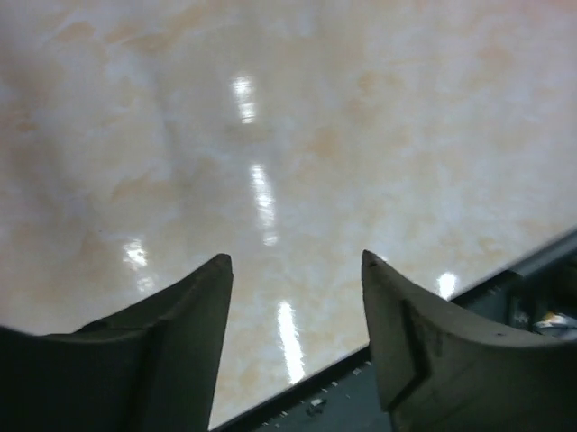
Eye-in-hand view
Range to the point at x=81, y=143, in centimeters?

15.9 cm.

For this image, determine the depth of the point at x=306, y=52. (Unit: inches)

7.8 in.

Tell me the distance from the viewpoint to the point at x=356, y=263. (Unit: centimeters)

26.4 cm.

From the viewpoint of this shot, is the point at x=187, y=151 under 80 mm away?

No.

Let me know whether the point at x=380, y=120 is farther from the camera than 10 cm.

Yes.

